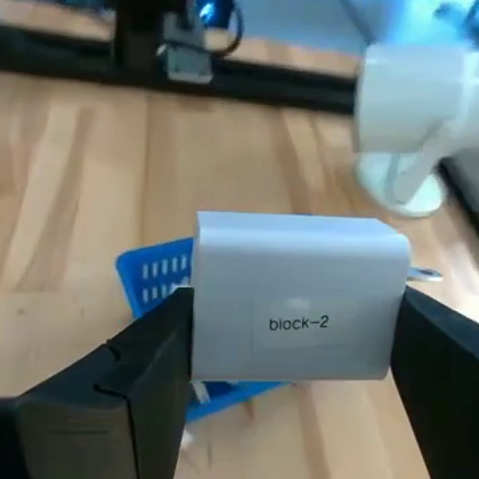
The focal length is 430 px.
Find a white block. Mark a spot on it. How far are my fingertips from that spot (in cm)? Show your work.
Where the fingertips would meet: pixel (298, 309), depth ≈ 10.9 cm
White block: pixel (297, 313), depth ≈ 9.2 cm
Forward = object depth - fingertip depth = 9.2 - 10.9 = -1.7 cm
Right of the fingertips ≈ -0.2 cm
Down from the fingertips ≈ -0.2 cm
Straight-line distance = √(forward² + right² + down²) = √((-1.7)² + (-0.2)² + (-0.2)²) = 1.7 cm
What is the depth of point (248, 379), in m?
0.096
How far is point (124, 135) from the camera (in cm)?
44.5
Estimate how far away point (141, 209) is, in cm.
38.3
